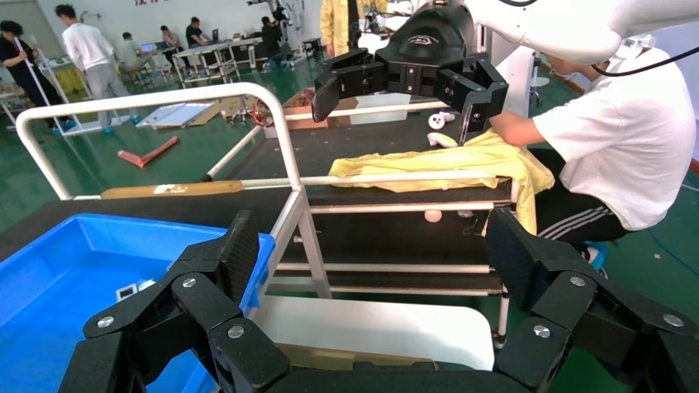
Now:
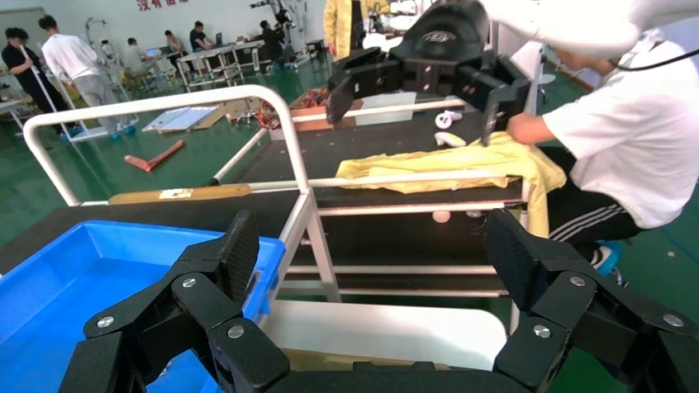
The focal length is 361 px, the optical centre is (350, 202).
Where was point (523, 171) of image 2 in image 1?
[512, 172]
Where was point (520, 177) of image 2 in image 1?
[510, 178]
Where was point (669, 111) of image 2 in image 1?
[654, 116]
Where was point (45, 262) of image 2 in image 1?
[37, 254]
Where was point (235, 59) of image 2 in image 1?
[231, 56]
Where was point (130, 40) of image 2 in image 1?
[125, 35]
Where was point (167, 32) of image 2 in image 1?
[163, 27]
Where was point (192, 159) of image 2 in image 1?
[187, 156]
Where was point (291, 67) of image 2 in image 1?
[287, 65]
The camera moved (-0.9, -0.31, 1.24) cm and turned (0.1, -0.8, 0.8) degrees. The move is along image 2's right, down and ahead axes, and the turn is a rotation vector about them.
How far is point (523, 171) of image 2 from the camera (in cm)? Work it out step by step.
Same point in image 1: (512, 172)
Lens distortion: small
With the camera's turn undone = (512, 172) rotated by (-0.1, 0.8, -0.8) degrees = (518, 170)
Shift in x = 518 - 523 = -5 px, too small to triangulate
Depth ≈ 103.6 cm
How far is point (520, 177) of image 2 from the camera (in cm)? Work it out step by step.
Same point in image 1: (510, 178)
Lens distortion: small
With the camera's turn undone = (510, 178) rotated by (-0.1, 0.8, -0.8) degrees = (516, 176)
Shift in x = 516 - 520 = -4 px, too small to triangulate
Depth ≈ 106.5 cm
